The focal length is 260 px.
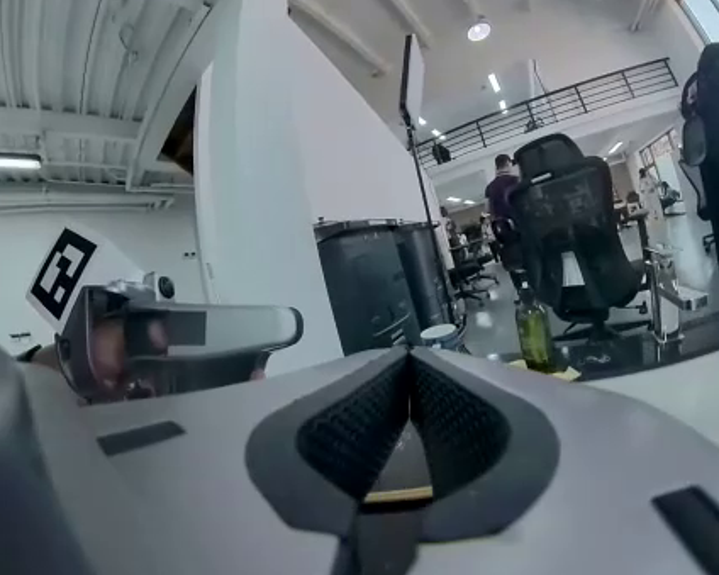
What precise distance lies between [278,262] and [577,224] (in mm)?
1154

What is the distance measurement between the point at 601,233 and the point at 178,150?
3677 millimetres

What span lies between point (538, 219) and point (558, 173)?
0.251 meters

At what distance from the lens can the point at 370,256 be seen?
1.274 metres

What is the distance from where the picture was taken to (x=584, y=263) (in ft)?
2.727

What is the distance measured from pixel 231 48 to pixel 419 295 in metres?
1.740

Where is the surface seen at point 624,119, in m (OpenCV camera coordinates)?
(4.900, -2.912, 2.497)

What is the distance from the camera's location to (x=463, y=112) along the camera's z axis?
16.889 ft

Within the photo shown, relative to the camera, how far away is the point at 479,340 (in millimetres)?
1926

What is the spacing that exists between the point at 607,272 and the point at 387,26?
685.7 centimetres

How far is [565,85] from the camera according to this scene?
331.0 centimetres

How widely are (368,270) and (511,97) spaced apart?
21.367ft

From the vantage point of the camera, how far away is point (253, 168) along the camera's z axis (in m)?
0.692

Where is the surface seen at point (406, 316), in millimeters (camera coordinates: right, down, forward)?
(252, 163, 1414)

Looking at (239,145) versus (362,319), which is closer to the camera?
(239,145)

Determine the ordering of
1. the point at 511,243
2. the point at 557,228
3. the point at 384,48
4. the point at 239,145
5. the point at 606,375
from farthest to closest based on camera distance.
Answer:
1. the point at 384,48
2. the point at 511,243
3. the point at 557,228
4. the point at 239,145
5. the point at 606,375

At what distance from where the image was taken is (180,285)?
12.386 feet

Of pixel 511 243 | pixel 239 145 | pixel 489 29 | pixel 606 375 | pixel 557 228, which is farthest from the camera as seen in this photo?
pixel 489 29

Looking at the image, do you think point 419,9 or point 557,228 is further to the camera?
point 419,9

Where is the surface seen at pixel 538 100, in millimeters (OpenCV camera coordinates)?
(3931, -4070, 3828)

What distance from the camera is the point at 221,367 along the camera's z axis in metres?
0.145

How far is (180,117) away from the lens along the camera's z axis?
75.60 inches

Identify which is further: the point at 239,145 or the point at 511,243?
the point at 511,243
